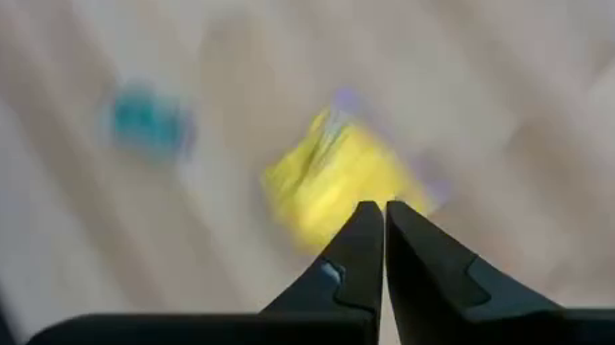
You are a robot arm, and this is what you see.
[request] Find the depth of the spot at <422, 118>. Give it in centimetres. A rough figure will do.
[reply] 23cm
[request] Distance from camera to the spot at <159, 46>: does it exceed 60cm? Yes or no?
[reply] No
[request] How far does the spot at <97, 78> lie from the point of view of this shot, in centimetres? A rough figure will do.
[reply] 28cm
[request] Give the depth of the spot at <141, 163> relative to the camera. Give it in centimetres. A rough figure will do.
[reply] 27cm
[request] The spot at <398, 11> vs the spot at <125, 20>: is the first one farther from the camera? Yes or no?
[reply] No
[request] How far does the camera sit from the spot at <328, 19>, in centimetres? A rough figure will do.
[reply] 24cm
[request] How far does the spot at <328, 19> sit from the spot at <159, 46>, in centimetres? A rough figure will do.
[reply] 11cm
